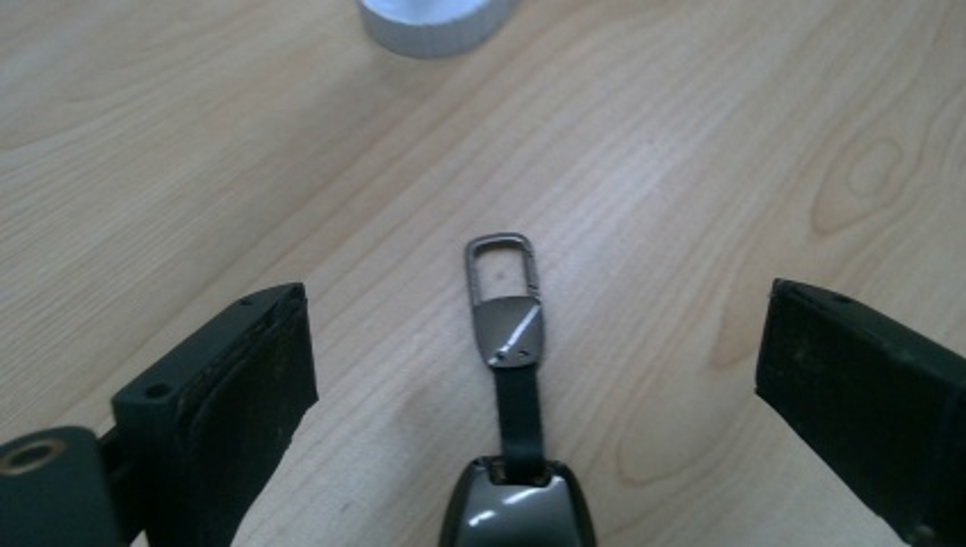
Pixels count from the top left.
What does the grey metal clasp @ (509, 315) measure across? Measure in m. Just the number.
0.019
Quick check: how far is the grey metal clasp @ (509, 315) from the carabiner keychain @ (518, 507)? Measure in m. Just the number.
0.050
In terms of distance to the camera, which is greater: the grey metal clasp @ (509, 315) or the carabiner keychain @ (518, 507)?
grey metal clasp
